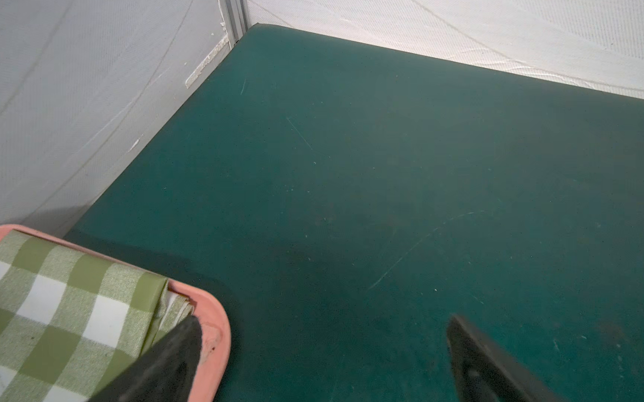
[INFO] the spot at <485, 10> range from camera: 29.4 centimeters.
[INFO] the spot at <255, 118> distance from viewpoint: 28.4 centimeters.
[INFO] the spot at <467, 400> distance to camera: 8.5 centimeters.
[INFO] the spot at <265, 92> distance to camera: 30.8 centimeters.
